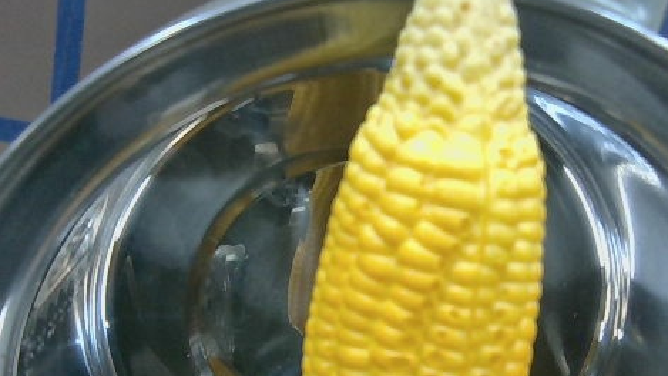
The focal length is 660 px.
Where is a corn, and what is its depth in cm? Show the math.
Position in the image: (433, 305)
Edge pixels: (322, 248), (542, 284)
Size in pixels = sqrt((542 - 322)**2 + (284 - 248)**2) = 223 px
Real size ~ 4.2 cm
Distance from the camera = focal length * real size / size in pixels = 660 * 4.2 / 223 = 12.4 cm
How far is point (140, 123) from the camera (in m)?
0.146
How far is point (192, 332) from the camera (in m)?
0.254
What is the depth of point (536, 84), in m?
0.158
